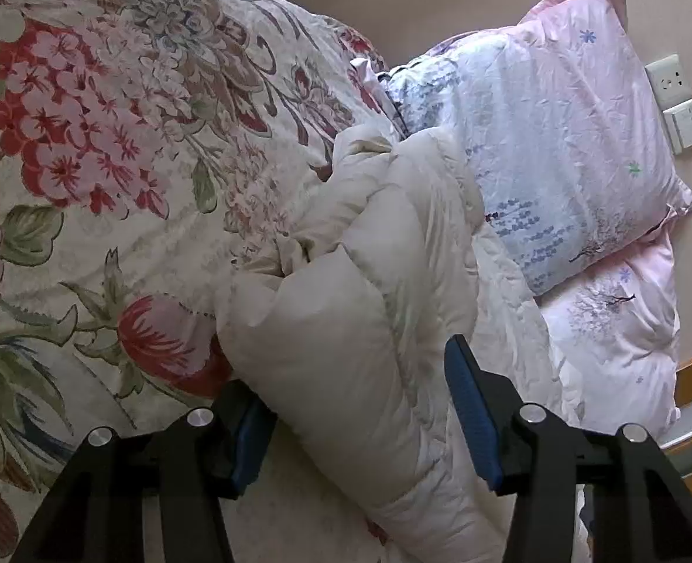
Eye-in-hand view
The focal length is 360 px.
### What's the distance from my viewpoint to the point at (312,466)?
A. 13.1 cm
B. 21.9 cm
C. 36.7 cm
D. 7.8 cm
A

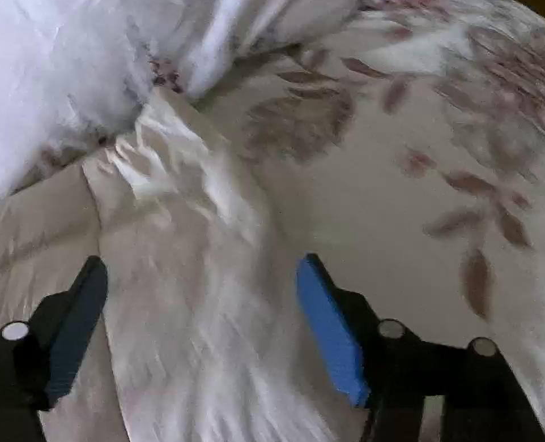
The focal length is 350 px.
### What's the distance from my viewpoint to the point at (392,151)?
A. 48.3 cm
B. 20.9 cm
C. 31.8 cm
B

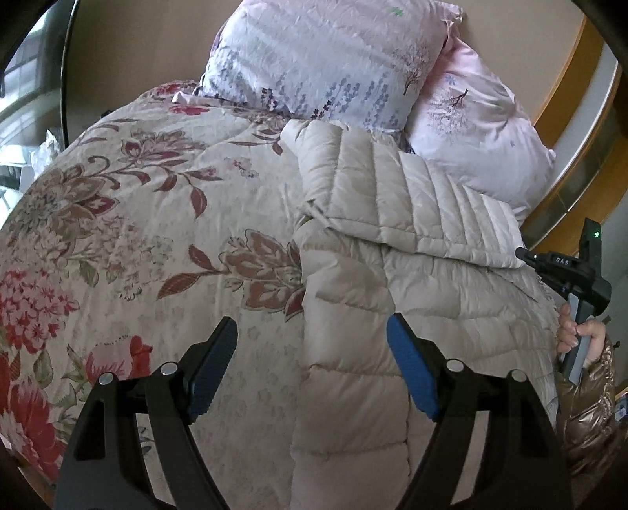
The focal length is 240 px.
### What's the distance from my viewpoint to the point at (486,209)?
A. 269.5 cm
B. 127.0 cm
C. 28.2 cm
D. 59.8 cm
C

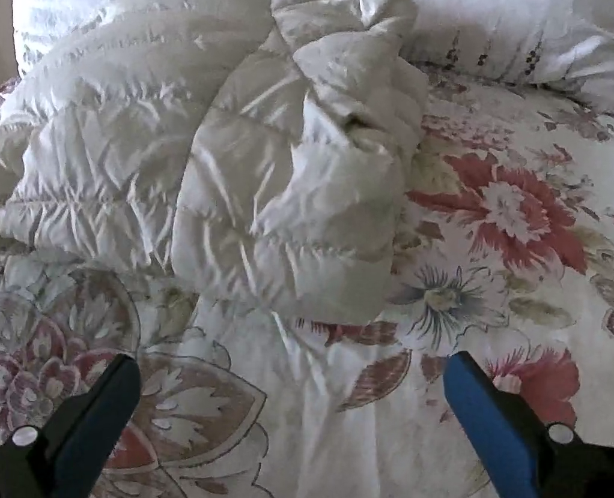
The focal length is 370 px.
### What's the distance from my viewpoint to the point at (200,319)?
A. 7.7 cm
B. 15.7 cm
B

